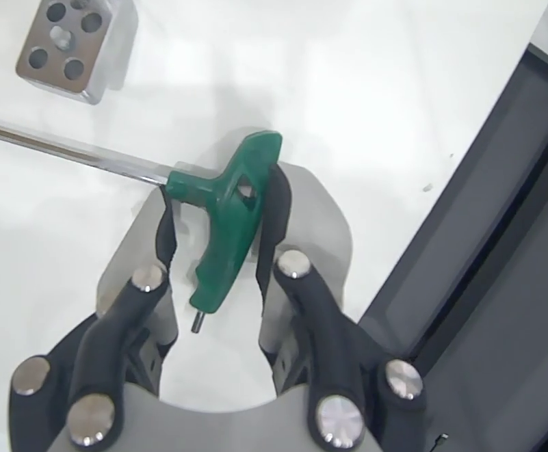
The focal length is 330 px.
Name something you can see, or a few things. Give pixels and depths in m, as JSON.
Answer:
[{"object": "small drilled metal block", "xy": [76, 46], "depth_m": 0.080}, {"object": "green T-handle", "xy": [230, 217], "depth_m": 0.116}]

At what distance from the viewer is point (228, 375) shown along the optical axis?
167mm

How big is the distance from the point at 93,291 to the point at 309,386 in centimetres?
10.9

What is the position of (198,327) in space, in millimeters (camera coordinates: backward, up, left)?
(-148, -46, 35)

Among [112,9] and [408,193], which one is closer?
[112,9]

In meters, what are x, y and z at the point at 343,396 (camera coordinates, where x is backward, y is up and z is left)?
(-0.066, -0.032, -0.013)

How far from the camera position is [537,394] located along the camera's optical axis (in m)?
0.538

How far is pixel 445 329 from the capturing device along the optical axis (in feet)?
1.533

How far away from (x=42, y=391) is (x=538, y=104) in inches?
31.21

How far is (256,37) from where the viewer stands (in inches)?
4.09

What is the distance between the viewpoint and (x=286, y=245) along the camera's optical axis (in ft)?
0.313

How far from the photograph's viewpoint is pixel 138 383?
0.070 meters

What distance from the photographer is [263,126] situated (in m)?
0.117

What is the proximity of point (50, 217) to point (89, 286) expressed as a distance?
3.4cm

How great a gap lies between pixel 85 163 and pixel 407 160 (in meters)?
0.125

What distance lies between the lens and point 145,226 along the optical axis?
0.327ft

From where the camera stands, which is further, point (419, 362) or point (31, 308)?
point (419, 362)

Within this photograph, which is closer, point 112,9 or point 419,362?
point 112,9
